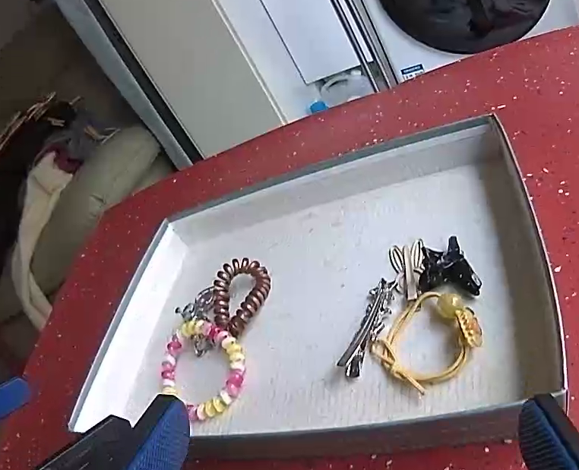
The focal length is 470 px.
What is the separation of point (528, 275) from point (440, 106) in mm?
227

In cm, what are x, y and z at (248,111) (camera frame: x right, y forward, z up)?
(-10.8, 114.2, 31.0)

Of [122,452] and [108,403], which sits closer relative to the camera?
[122,452]

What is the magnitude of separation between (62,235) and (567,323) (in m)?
1.068

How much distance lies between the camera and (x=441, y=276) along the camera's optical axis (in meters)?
0.233

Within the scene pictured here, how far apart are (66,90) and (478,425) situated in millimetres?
1522

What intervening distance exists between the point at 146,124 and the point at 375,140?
992mm

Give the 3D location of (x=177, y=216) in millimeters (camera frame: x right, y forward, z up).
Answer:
(-99, 407, 17)

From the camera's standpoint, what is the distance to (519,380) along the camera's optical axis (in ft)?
0.597

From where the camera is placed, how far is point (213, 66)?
1.066 m

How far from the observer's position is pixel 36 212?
1.084 meters

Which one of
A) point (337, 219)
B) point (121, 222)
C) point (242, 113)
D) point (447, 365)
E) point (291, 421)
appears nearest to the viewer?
point (447, 365)

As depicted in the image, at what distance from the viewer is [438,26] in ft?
3.762

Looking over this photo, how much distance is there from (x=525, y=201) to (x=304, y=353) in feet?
0.483

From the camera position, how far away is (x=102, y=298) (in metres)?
0.451

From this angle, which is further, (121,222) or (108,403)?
(121,222)

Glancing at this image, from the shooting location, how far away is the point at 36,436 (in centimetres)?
34.4

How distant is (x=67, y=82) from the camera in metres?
1.370

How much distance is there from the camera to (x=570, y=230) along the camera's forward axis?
229 mm

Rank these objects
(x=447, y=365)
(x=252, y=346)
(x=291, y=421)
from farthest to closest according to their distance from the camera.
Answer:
1. (x=252, y=346)
2. (x=291, y=421)
3. (x=447, y=365)

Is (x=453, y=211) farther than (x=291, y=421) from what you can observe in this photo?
Yes

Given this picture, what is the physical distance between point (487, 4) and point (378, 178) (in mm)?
1040

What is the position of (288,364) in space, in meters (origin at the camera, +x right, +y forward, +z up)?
(-0.001, 0.258, -0.073)
